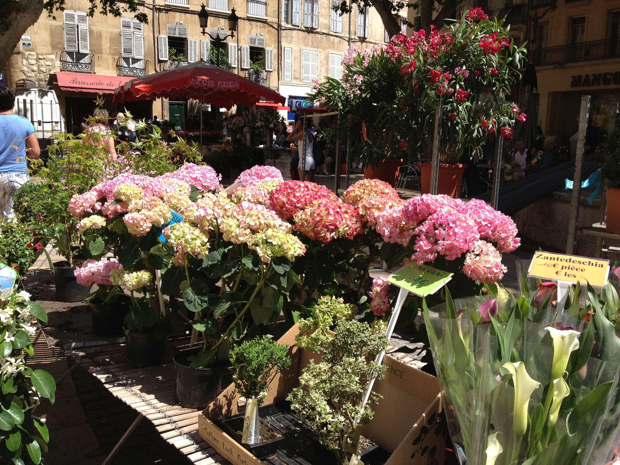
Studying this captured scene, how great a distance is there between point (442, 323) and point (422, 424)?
0.41m

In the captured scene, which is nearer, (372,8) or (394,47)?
(394,47)

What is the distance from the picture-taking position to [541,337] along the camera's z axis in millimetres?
1339

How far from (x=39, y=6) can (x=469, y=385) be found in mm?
12010

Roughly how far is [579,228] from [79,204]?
3.74 m

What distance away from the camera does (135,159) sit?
4117 millimetres

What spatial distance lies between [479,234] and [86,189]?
126 inches

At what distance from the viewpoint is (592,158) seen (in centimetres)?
709

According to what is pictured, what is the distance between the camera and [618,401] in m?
1.30

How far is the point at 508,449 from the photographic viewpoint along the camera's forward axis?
4.19ft

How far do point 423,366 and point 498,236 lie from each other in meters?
0.63

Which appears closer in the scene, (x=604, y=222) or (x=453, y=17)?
(x=604, y=222)

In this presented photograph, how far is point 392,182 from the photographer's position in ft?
18.0

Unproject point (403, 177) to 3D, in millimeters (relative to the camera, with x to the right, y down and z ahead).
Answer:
(2037, -1187, 12047)

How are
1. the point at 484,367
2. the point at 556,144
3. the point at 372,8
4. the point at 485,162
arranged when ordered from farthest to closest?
1. the point at 372,8
2. the point at 485,162
3. the point at 556,144
4. the point at 484,367

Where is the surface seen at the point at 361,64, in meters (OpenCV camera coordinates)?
(0.51, -1.65, 5.43)

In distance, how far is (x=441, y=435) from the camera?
5.89ft

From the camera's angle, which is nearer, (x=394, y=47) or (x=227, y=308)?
(x=227, y=308)

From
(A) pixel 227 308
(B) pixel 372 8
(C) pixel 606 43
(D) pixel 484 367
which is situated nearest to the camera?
(D) pixel 484 367

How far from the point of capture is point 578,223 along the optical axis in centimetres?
525

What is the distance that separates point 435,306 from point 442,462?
599 mm

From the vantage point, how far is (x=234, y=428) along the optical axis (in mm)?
2086

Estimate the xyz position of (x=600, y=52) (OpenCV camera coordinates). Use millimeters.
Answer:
(11201, -6938, 21359)
